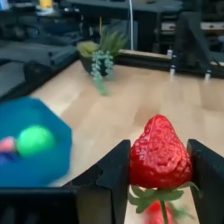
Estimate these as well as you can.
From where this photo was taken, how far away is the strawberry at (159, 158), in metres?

Maybe 0.083 metres.

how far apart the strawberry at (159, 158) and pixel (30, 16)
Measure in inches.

approx 83.4 inches

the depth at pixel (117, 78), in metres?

About 0.554 metres.

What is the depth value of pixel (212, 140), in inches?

13.2 inches.

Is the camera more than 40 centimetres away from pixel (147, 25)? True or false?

True

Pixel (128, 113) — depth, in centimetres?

Estimated at 40.9 centimetres.

